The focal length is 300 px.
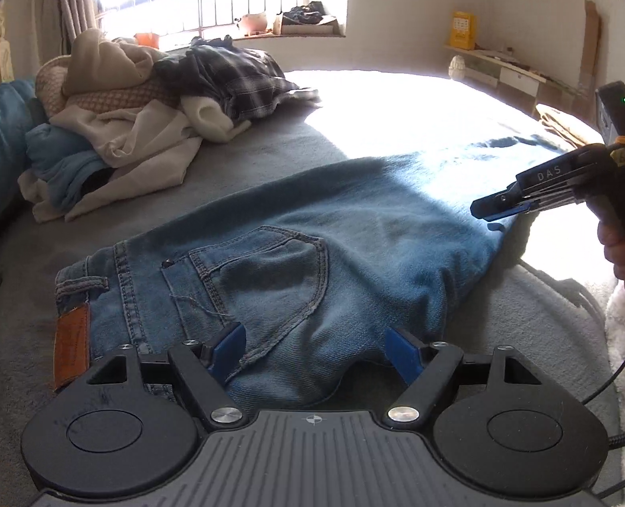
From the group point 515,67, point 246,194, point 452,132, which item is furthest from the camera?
point 515,67

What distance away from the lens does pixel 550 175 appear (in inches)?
6.64

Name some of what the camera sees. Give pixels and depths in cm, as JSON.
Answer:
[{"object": "jeans", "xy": [298, 252], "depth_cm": 22.9}]

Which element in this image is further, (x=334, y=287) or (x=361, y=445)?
(x=334, y=287)

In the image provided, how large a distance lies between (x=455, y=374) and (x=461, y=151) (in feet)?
1.400

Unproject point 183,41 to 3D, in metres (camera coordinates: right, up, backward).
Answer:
(-0.971, 1.603, -1.679)

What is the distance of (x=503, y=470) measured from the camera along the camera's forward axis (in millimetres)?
37

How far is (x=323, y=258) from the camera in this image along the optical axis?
0.223 m

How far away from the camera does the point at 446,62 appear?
1607 mm

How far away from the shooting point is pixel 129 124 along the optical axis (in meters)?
0.353

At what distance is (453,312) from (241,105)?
45.1 cm

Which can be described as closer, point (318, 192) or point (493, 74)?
point (318, 192)

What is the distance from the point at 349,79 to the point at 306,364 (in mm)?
924

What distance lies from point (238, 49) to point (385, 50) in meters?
1.419

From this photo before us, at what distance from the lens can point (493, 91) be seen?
1344 millimetres

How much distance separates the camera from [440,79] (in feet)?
3.349

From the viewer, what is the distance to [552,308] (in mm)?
208

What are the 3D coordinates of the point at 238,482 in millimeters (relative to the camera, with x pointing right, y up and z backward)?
(-13, -41, -41)
